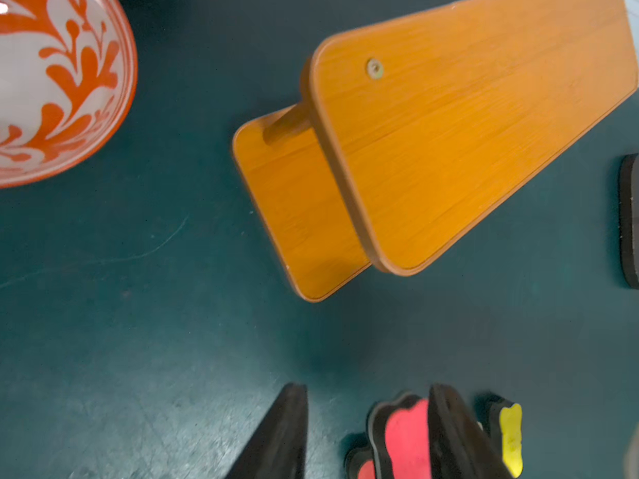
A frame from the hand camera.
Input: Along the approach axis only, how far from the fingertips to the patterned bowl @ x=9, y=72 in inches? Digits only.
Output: 4.9
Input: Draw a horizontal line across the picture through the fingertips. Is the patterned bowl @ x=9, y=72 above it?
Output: yes
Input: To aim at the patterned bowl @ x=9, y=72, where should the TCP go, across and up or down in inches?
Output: left 7.2, up 2.6
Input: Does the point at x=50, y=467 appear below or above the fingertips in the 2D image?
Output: below
